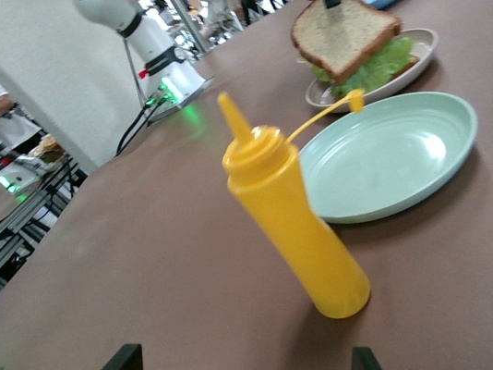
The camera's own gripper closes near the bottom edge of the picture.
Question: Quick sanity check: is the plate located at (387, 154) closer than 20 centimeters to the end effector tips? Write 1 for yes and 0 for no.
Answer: 0

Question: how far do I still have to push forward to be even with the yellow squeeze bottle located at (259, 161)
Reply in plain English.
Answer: 2.8 centimeters more.

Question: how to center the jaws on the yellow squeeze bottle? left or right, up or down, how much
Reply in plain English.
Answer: 0.4 centimeters to the right and 8.9 centimeters up to line up with the yellow squeeze bottle.

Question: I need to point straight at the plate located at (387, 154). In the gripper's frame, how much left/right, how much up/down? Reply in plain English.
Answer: Aligning the claw with the plate located at (387, 154) in the end effector's frame takes 13.5 centimeters to the right and 10.7 centimeters up.

